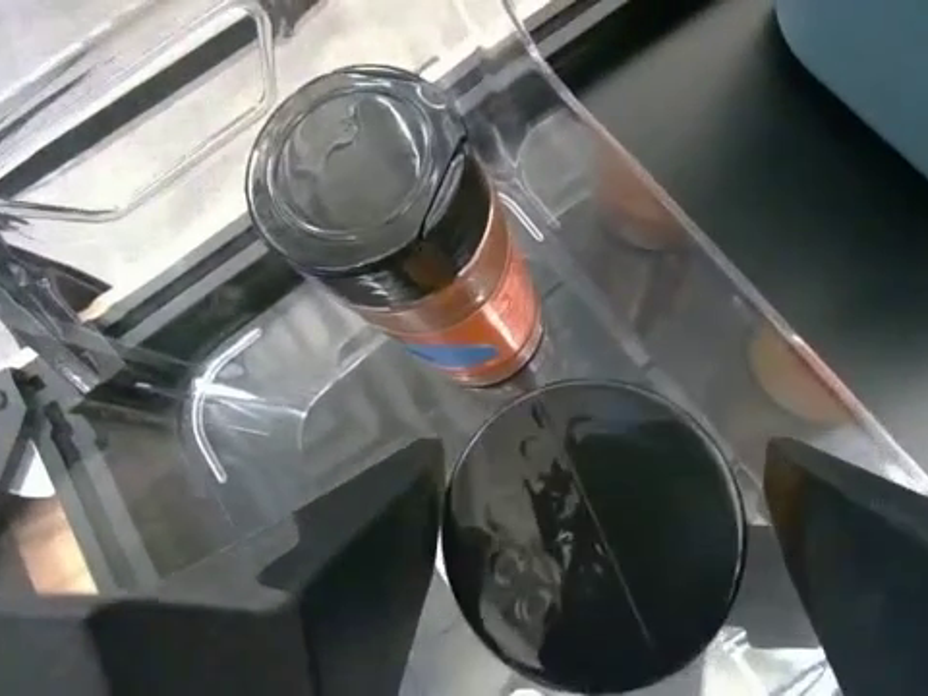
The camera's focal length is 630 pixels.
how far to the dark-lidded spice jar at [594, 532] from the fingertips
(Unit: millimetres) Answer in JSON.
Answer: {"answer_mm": 19}
